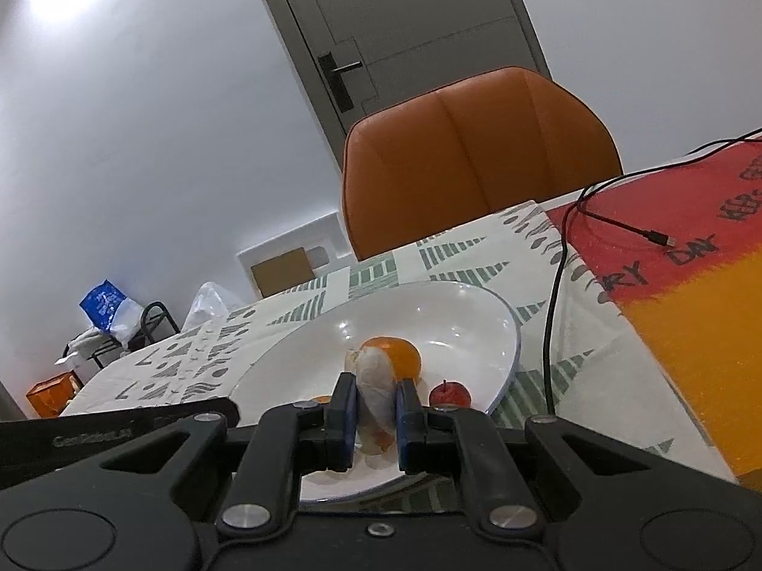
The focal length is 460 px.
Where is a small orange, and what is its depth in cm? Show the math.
Position in the image: (407, 351)
Edge pixels: (377, 337), (419, 375)
Size in pixels = sqrt((419 - 377)^2 + (375 - 337)^2) = 57 px
Actual size ≈ 3.6 cm
Distance = focal length * actual size / size in pixels = 460 * 3.6 / 57 = 29.1 cm
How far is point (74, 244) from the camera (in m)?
1.83
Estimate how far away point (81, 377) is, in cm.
191.8
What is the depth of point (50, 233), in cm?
181.4
